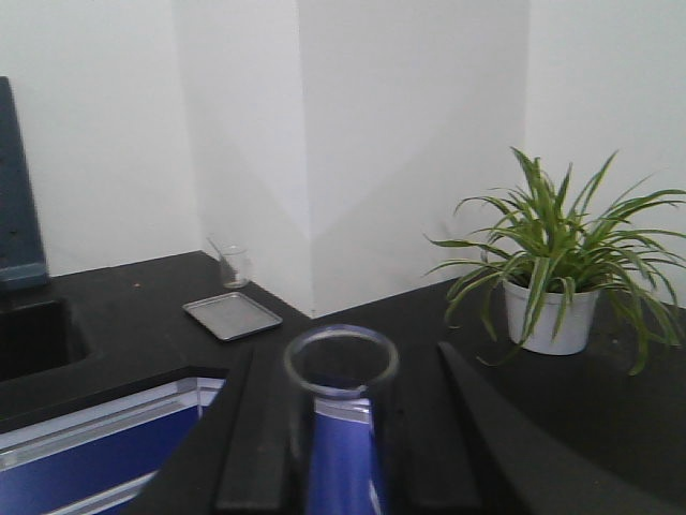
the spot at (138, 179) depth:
5 feet
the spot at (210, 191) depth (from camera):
5 feet
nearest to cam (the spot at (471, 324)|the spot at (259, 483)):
The spot at (259, 483)
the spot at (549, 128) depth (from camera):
4 feet
